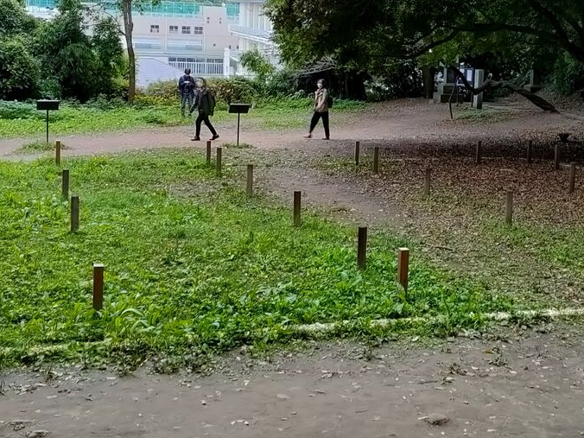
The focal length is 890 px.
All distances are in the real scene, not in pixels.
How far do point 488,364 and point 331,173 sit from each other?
9102mm

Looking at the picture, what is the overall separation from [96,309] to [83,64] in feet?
73.6

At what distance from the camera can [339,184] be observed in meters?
13.9

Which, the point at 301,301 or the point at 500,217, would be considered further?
the point at 500,217

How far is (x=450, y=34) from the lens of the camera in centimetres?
1751

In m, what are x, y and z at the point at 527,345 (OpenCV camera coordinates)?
(1.73, 0.92, 6.52)

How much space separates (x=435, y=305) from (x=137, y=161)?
9754 mm

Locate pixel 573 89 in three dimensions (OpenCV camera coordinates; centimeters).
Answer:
(896, -410, 2733)

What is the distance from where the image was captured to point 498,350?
6424 millimetres

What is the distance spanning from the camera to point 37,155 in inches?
687

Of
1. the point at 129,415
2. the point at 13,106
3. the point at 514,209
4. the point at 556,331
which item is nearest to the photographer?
the point at 129,415

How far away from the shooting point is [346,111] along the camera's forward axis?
28.6 meters

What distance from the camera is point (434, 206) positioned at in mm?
11916

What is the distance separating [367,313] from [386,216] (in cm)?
431

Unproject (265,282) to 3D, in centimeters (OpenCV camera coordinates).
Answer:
(-22, 53, 789)

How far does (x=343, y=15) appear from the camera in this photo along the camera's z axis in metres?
16.7

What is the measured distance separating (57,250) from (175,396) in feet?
12.8

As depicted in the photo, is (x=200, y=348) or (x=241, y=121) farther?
(x=241, y=121)

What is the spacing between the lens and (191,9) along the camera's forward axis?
171ft

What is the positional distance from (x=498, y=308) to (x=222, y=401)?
2642 millimetres

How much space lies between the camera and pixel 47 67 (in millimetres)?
28139

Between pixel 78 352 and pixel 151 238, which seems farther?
pixel 151 238

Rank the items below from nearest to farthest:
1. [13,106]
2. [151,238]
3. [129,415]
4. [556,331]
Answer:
[129,415] < [556,331] < [151,238] < [13,106]
